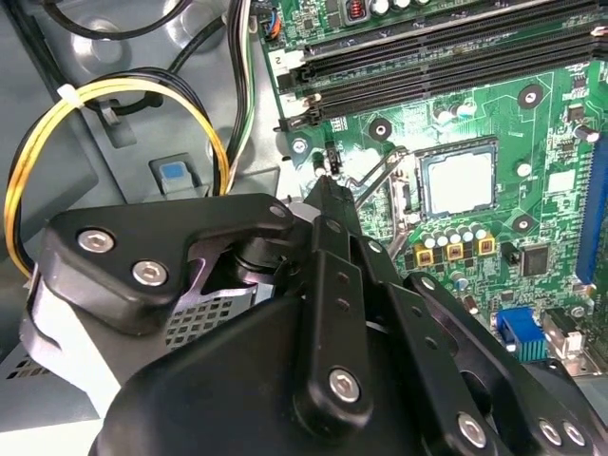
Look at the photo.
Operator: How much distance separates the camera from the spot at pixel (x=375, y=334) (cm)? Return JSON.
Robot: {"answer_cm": 9.4}
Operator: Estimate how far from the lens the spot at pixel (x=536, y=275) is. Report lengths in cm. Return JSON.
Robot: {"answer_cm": 24.0}
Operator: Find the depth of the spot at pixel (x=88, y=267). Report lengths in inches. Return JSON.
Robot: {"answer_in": 2.7}
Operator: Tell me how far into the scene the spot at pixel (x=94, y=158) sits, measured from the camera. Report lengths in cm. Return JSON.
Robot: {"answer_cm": 21.6}
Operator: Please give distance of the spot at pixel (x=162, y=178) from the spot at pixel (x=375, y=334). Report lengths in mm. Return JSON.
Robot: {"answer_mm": 174}
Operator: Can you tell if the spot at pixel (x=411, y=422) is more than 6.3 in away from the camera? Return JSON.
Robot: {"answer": false}
